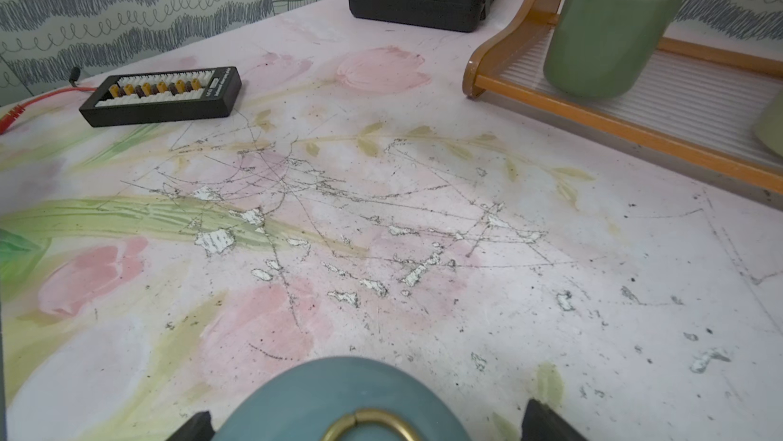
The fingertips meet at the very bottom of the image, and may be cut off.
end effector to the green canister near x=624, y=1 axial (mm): 207
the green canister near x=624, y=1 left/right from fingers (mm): 176 right
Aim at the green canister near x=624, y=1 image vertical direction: up
